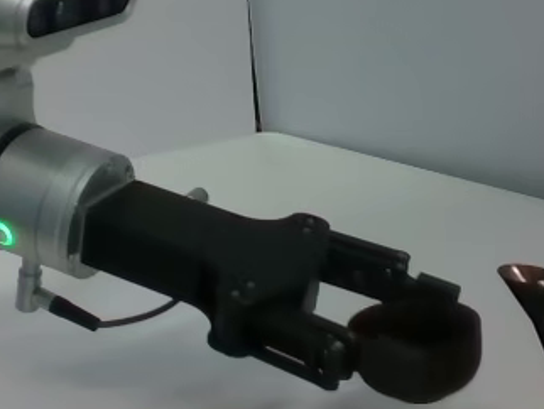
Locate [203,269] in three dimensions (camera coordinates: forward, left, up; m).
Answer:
(0.395, 0.026, -0.025)

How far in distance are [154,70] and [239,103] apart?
10.3 centimetres

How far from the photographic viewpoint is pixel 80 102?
0.93m

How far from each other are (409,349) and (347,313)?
19.2 cm

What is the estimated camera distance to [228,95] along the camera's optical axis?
1017 millimetres

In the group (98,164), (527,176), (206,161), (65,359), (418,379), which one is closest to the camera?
(418,379)

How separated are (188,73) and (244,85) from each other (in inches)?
2.62

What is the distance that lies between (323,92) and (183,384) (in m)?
0.50

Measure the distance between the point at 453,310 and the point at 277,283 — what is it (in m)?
0.07

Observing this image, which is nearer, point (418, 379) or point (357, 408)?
point (418, 379)

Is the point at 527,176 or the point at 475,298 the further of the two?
the point at 527,176

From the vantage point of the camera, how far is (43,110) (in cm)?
91.2

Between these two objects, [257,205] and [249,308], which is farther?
[257,205]

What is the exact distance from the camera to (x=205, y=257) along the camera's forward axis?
396 millimetres

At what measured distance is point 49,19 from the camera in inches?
15.49

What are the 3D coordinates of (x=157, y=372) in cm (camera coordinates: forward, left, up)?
(50.8, 5.6, -8.3)

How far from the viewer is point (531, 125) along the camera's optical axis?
0.76m

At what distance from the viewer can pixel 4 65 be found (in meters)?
0.41

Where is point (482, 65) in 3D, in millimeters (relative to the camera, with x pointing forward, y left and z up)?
(780, -160, 106)

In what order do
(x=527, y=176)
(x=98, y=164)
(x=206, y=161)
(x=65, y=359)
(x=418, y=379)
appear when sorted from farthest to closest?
(x=206, y=161) > (x=527, y=176) > (x=65, y=359) > (x=98, y=164) > (x=418, y=379)

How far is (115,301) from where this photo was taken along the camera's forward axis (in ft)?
1.98

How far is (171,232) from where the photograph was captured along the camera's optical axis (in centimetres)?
40.5

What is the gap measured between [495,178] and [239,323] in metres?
0.46
